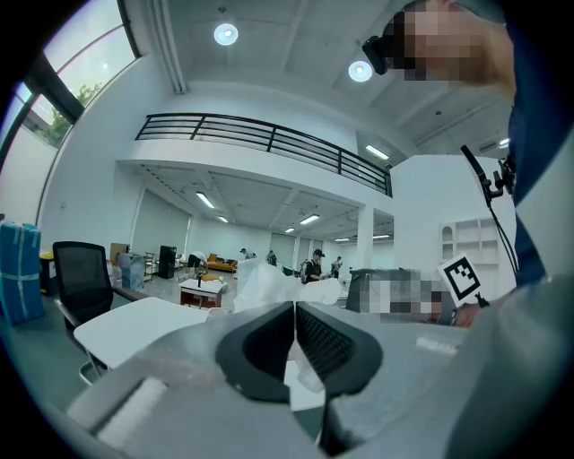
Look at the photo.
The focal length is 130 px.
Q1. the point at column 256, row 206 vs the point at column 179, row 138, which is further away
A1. The point at column 256, row 206, by depth.

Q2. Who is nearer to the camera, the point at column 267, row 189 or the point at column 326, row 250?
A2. The point at column 267, row 189 is closer to the camera.

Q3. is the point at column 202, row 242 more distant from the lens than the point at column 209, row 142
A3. yes

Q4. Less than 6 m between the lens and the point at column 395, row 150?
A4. yes

